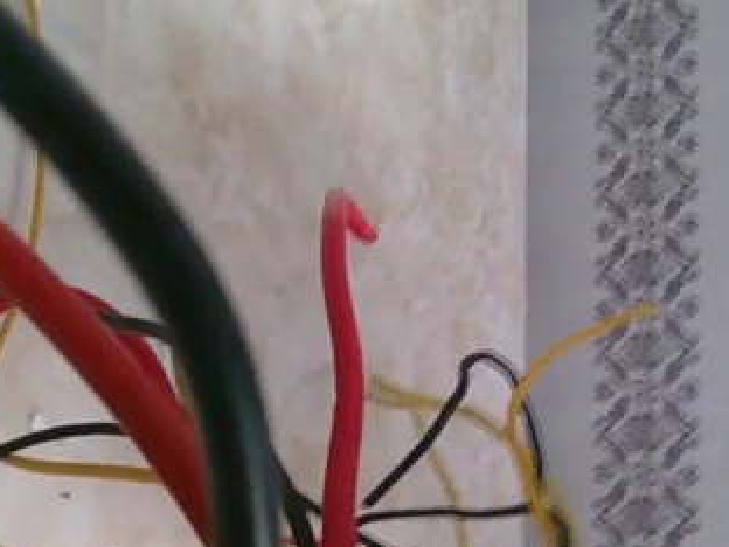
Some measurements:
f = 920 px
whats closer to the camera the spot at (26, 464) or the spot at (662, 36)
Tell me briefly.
The spot at (26, 464), by the look of it.

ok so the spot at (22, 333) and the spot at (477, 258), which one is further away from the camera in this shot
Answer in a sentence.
The spot at (477, 258) is further.

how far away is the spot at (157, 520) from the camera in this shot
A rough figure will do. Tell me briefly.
22 centimetres from the camera.

